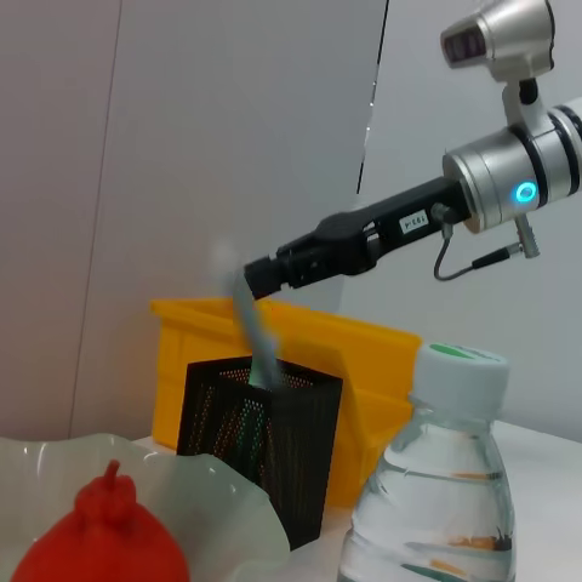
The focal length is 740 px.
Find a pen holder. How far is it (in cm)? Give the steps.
Position in the image: (273, 435)
Edge pixels: (178, 439), (330, 461)
Size in pixels = sqrt((330 - 178)^2 + (461 - 439)^2) = 154 px
True size: about 9.7 cm
Distance from the camera = focal length * true size / size in pixels = 740 * 9.7 / 154 = 46.6 cm
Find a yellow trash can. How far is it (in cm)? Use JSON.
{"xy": [372, 357], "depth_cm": 65.6}
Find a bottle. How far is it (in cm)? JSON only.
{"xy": [434, 514], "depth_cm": 23.4}
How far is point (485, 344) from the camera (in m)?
0.910
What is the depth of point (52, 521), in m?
0.427
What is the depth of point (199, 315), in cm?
57.7
